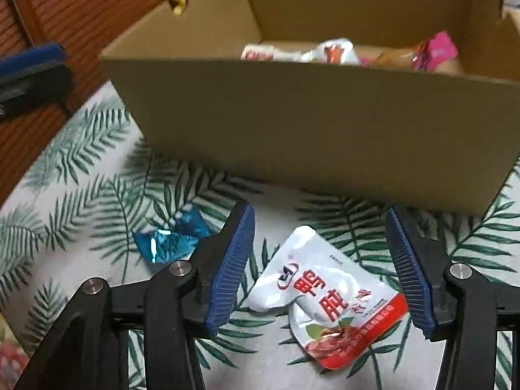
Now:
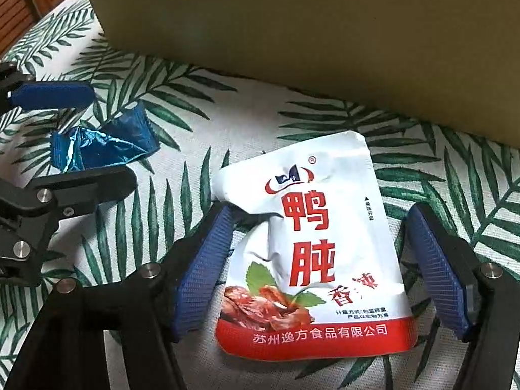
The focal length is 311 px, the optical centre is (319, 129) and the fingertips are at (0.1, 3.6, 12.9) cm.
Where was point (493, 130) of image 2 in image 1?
[444, 206]
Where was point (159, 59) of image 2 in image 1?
[200, 166]
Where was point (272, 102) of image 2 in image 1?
[290, 201]
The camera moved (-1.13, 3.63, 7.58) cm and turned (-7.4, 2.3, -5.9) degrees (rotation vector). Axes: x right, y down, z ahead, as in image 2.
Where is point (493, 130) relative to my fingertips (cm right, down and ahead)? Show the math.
In image 1: (444, 206)
Lens distortion: too large to triangulate
Depth by eye: about 13.8 cm
Right of the camera: about 8.7 cm
Down from the camera: about 0.1 cm
Offset = (right, down, depth) - fingertips = (8.7, 0.1, 13.8) - (0.1, 3.6, 12.9) = (8.6, -3.5, 0.9) cm
Between the fingers? no
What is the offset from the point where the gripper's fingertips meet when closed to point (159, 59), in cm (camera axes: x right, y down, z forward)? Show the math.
In image 1: (200, 166)
Lens distortion: too large to triangulate
Depth by eye: about 19.1 cm
Right of the camera: about -11.0 cm
Down from the camera: about -4.8 cm
Offset = (right, down, depth) - fingertips = (-11.0, -4.8, 19.1) - (0.1, 3.6, 12.9) = (-11.1, -8.4, 6.2) cm
Between the fingers? no
